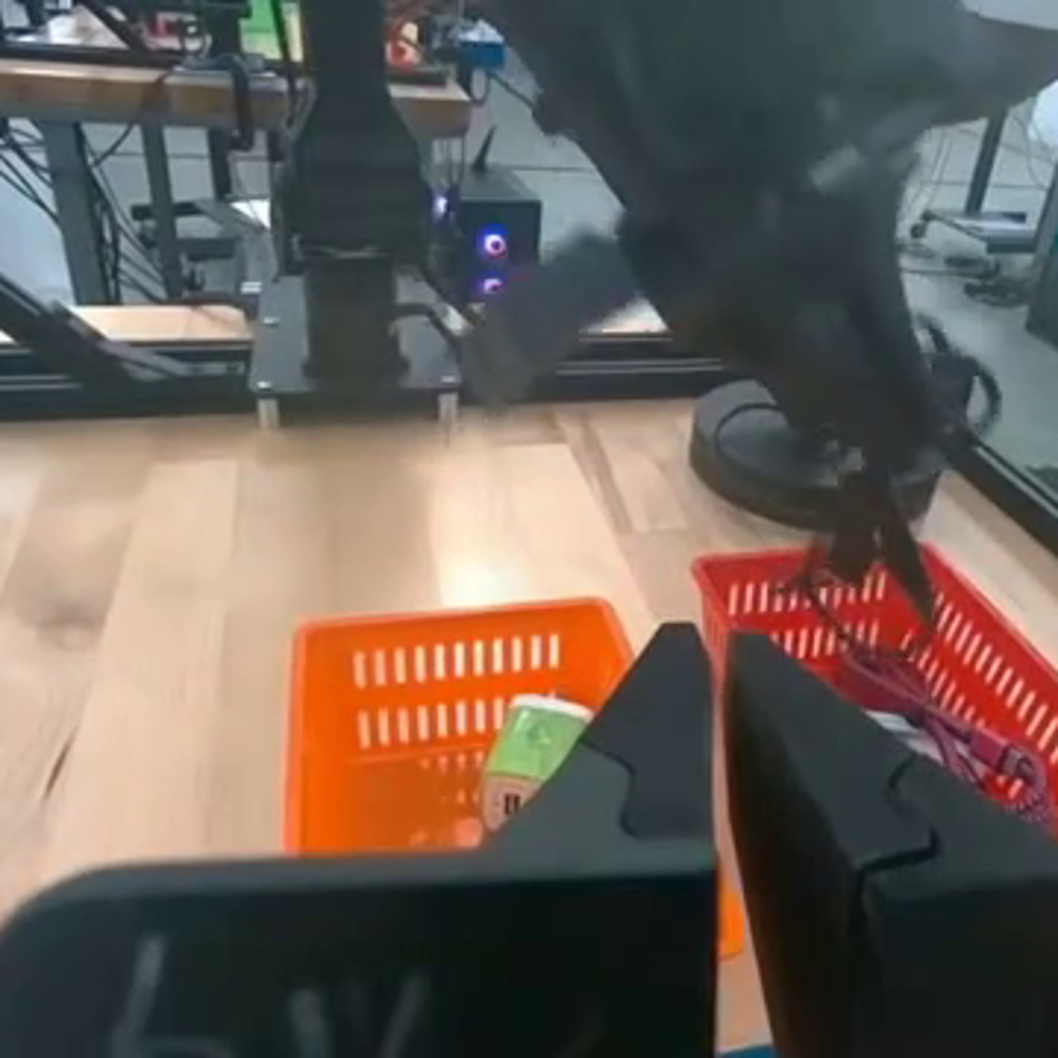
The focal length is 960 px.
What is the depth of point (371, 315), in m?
0.582
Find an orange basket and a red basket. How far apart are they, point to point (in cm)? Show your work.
Orange basket: at (404, 680), depth: about 34.5 cm
Red basket: at (997, 686), depth: about 37.7 cm
Offset in the image plane: about 22.6 cm
Depth offset = 37.7 - 34.5 = 3.2 cm
Total distance = sqrt(offset in the image plane^2 + depth offset^2) = sqrt(22.6^2 + 3.2^2) = 22.8 cm
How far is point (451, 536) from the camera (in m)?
0.490
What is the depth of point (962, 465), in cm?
60.6
